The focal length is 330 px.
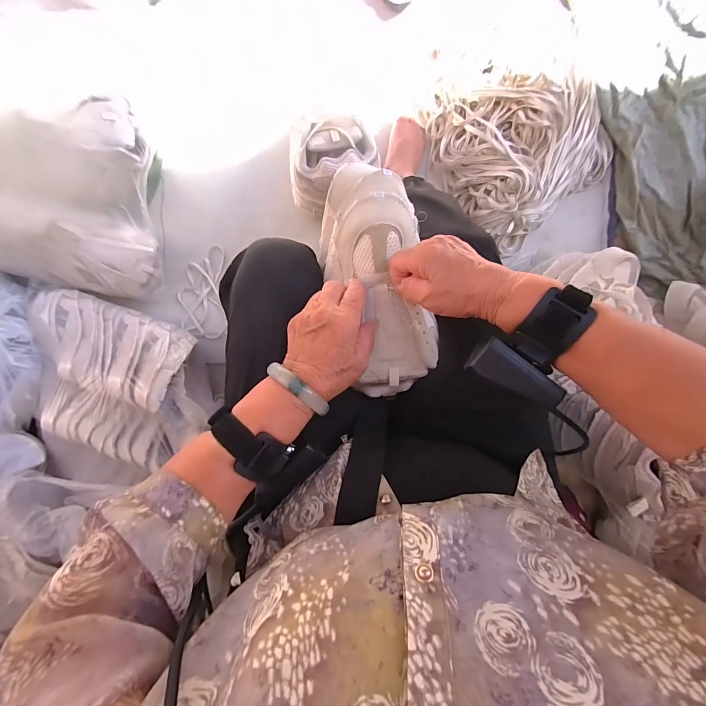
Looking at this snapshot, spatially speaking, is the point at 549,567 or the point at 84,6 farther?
the point at 84,6

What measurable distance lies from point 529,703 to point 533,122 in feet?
2.720

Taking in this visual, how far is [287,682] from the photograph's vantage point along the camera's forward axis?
0.144 m

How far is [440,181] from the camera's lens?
0.728 m

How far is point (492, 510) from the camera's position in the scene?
227 mm

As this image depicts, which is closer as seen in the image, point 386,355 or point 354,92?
point 386,355

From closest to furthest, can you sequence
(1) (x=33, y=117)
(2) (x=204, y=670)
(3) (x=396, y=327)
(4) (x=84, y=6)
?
(2) (x=204, y=670) → (3) (x=396, y=327) → (1) (x=33, y=117) → (4) (x=84, y=6)

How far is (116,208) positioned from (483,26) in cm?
79.7

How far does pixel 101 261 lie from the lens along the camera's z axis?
61.7 cm

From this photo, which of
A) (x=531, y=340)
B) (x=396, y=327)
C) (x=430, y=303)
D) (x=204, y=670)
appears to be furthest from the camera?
(x=396, y=327)

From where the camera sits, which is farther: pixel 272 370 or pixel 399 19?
pixel 399 19

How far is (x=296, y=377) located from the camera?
27.9cm

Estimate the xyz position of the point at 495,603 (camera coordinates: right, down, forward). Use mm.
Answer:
(76, 133, 177)

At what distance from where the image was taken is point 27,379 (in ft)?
2.116

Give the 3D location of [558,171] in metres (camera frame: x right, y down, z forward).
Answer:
(0.412, -0.364, 0.666)

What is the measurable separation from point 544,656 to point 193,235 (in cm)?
83.7

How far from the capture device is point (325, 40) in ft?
2.342

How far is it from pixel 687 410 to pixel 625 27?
0.970 m

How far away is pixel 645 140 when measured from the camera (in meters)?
0.714

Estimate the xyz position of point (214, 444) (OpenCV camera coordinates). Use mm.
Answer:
(-108, 71, 259)

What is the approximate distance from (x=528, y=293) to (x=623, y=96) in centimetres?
80.1

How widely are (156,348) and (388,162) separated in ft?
1.895

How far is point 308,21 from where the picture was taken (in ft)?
2.317
